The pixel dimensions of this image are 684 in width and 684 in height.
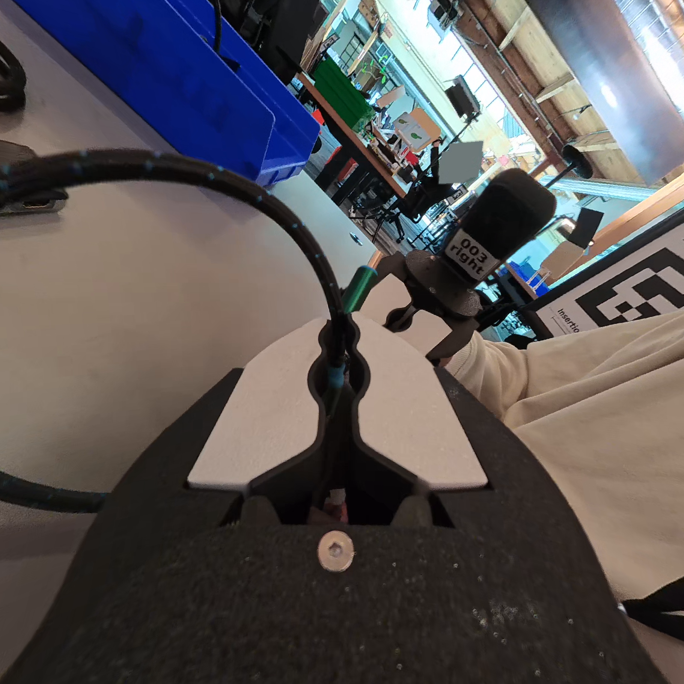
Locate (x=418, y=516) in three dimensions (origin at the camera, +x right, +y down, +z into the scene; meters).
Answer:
(0.014, 0.033, 0.057)

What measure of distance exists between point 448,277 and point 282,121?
0.40m

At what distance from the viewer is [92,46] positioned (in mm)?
288

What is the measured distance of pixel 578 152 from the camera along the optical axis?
2.91 m

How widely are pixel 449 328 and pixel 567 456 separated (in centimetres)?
20.7

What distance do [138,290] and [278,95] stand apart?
1.361 ft

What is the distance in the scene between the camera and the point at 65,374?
0.472ft

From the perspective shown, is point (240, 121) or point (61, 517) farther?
point (240, 121)

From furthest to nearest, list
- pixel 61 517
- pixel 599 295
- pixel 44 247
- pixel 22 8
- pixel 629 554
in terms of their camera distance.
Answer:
pixel 599 295 > pixel 22 8 > pixel 629 554 > pixel 44 247 > pixel 61 517

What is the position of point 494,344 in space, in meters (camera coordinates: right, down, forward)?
(0.224, 0.003, 0.448)

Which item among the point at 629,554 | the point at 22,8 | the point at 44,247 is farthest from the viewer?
the point at 22,8

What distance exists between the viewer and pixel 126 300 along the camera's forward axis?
18.8 cm

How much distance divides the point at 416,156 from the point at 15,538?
362.3 cm

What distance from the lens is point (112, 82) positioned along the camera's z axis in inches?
11.96

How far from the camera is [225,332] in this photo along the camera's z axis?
0.23 metres

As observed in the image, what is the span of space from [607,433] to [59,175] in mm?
404

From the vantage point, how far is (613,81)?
9.929 feet

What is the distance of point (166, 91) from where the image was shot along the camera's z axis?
29.6 centimetres

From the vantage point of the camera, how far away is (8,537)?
0.345 ft

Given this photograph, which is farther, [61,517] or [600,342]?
[600,342]

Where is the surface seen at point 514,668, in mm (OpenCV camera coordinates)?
(22, 41, 38)

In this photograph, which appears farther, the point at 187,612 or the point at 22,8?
the point at 22,8

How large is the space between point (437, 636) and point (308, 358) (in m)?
0.07
